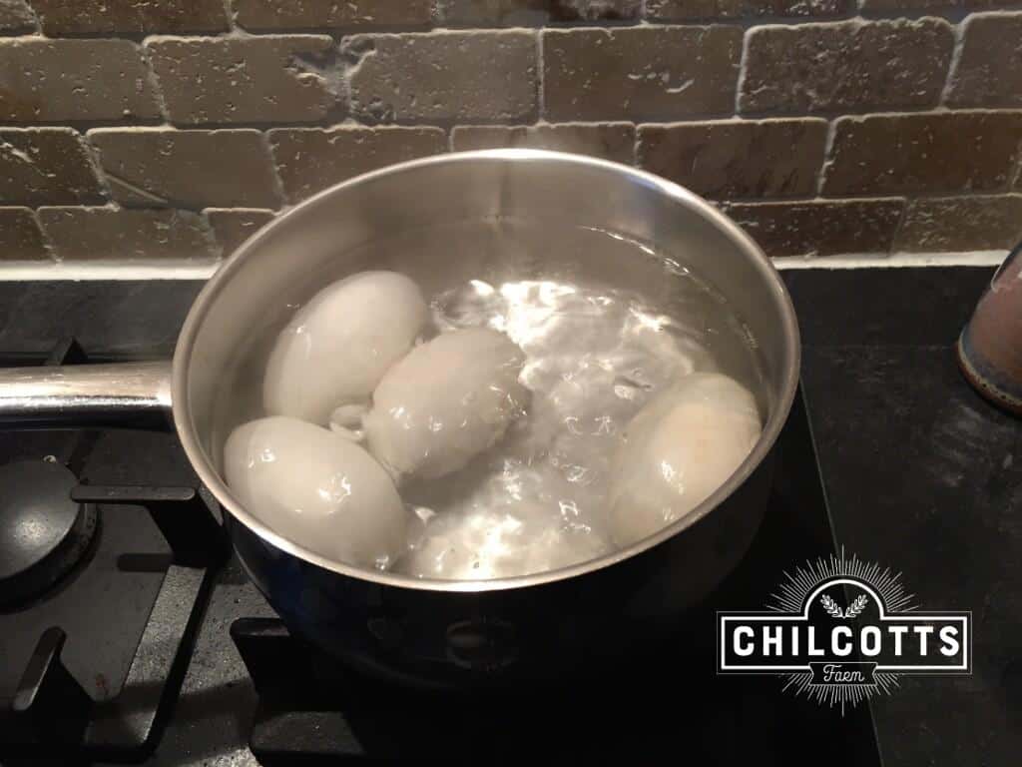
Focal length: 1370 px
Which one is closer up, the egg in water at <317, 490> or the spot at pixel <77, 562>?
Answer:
The egg in water at <317, 490>
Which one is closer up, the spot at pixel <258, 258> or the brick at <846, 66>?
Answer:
The spot at pixel <258, 258>
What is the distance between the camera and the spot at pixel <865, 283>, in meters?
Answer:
About 0.604 m
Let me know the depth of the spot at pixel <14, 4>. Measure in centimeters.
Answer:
About 54.2 cm
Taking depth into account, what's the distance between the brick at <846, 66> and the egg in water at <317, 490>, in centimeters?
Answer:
About 27.7 cm
